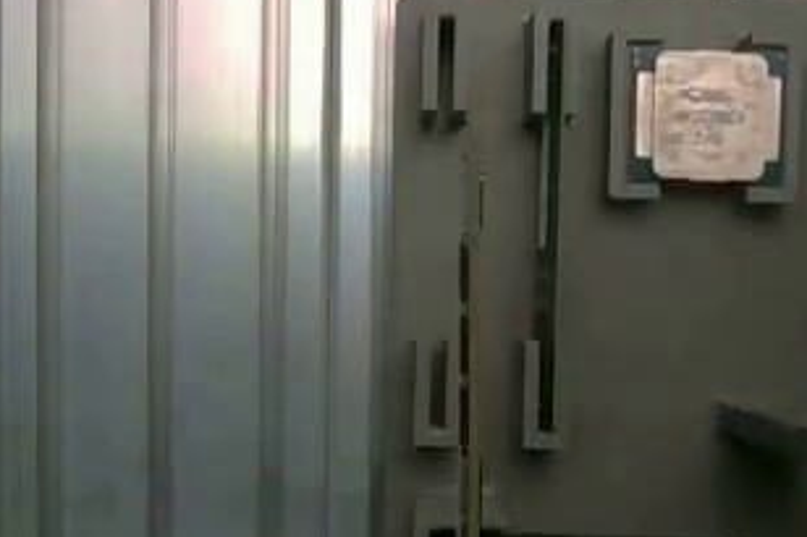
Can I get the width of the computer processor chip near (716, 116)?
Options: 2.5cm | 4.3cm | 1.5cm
4.3cm
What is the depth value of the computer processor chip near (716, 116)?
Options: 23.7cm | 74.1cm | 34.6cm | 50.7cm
34.6cm
